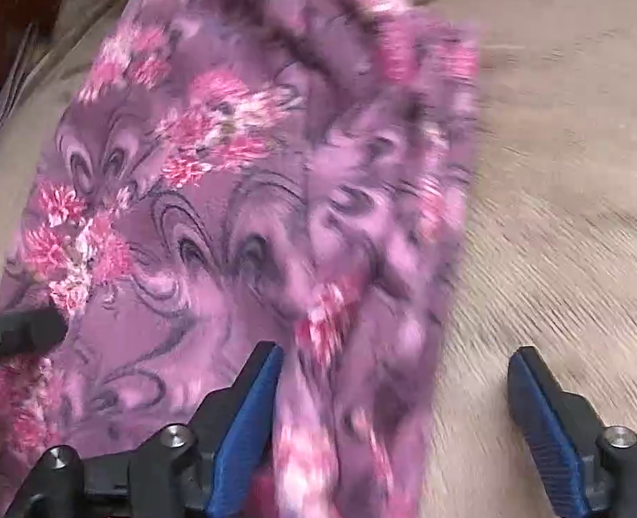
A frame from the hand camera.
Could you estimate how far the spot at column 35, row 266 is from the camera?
The camera is 16.6 cm from the spot at column 35, row 266.
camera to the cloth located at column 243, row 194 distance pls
14.3 cm.
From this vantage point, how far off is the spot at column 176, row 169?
16.0 cm.
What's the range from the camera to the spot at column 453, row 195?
It's about 13.8 cm away.
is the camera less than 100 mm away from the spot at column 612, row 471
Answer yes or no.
yes
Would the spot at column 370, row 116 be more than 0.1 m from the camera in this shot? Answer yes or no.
yes
